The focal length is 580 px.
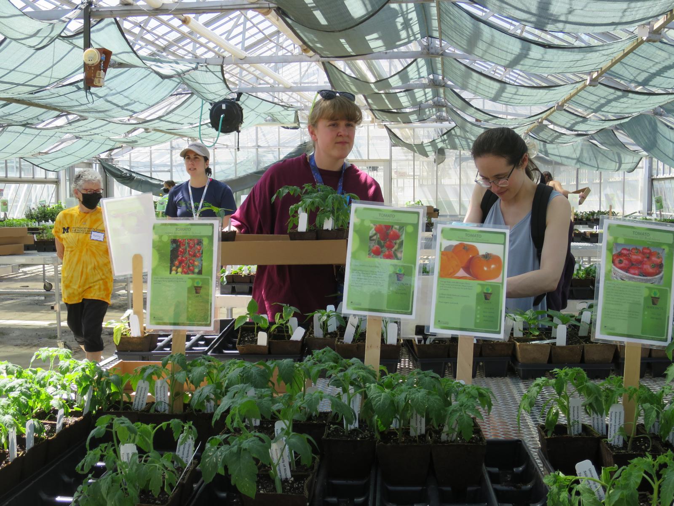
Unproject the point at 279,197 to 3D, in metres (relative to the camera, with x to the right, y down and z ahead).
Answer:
(-0.22, -0.22, 2.26)

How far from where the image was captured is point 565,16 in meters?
3.90

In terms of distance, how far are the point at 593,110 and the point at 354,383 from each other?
712cm

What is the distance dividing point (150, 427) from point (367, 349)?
0.53 meters

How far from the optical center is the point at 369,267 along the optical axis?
1359mm

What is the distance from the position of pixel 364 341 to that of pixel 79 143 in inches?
499

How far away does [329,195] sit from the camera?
6.67 feet

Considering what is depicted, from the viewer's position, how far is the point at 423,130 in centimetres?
1800

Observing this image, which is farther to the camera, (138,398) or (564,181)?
(564,181)

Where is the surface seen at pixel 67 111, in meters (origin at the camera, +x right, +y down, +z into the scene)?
(-3.97, -2.07, 8.54)

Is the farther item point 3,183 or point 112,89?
point 3,183

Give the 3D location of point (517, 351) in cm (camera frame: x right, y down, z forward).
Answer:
(55, 30, 179)

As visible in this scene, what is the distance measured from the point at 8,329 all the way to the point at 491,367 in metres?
6.53

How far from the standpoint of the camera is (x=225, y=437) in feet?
3.89

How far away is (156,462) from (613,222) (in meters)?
1.07

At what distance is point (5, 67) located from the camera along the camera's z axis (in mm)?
5613

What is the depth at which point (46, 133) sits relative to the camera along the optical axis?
34.1 feet

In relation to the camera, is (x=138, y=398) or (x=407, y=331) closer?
(x=138, y=398)

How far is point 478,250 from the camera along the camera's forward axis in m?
1.33

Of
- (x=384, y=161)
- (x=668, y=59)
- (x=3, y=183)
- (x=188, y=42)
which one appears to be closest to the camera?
(x=668, y=59)

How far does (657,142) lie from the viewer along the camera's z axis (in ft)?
28.0

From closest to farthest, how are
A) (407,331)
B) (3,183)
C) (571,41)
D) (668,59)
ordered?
(407,331), (668,59), (571,41), (3,183)

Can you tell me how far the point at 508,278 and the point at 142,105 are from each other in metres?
7.75
